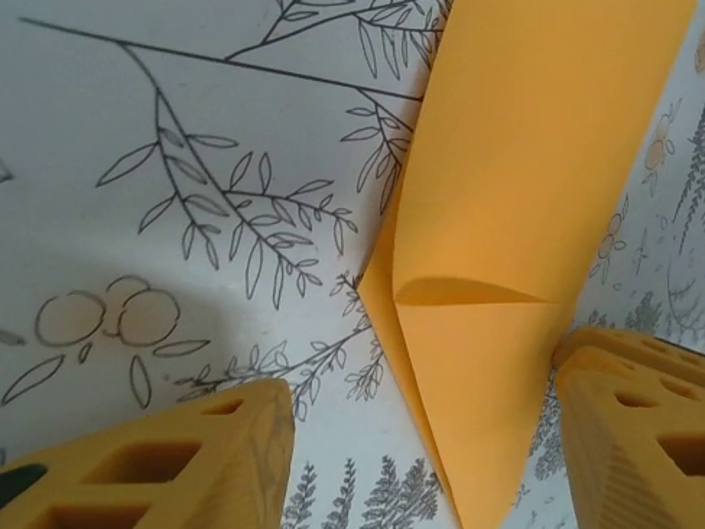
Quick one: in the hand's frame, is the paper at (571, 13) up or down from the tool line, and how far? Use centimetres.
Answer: 5.2 cm up
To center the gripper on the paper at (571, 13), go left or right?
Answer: Right
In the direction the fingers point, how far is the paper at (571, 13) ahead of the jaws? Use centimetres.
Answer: 7.0 cm
